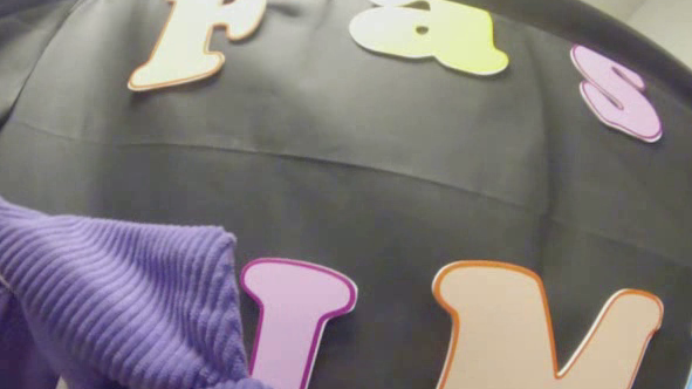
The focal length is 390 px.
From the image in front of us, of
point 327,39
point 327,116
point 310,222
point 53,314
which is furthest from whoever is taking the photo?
point 327,39

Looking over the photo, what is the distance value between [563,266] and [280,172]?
0.358 metres

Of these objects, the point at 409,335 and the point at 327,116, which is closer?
the point at 409,335

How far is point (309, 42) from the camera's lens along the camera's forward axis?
20.86 inches

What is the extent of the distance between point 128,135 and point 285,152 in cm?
24.4

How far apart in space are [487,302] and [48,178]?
618mm

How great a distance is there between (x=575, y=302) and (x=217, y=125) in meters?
0.508

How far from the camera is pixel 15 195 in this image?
41.8cm

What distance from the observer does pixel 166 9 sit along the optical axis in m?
0.601

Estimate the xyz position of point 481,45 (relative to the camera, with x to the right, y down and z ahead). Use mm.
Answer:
(223, -273, 526)

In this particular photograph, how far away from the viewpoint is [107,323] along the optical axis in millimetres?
85

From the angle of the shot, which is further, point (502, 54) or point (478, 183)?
point (502, 54)

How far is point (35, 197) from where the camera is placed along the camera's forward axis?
42.5 cm

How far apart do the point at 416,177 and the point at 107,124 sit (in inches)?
17.89

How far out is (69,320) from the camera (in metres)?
0.081

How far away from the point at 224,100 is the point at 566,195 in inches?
18.44

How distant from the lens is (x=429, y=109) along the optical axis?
470 millimetres

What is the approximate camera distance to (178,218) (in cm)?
42.3

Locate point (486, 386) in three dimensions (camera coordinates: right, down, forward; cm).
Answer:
(15.7, 20.9, 32.2)

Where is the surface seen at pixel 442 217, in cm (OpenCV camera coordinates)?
(10.7, 2.5, 40.6)

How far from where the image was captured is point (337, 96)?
0.481m

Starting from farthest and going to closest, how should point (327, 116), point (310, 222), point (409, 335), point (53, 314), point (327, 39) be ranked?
point (327, 39)
point (327, 116)
point (310, 222)
point (409, 335)
point (53, 314)
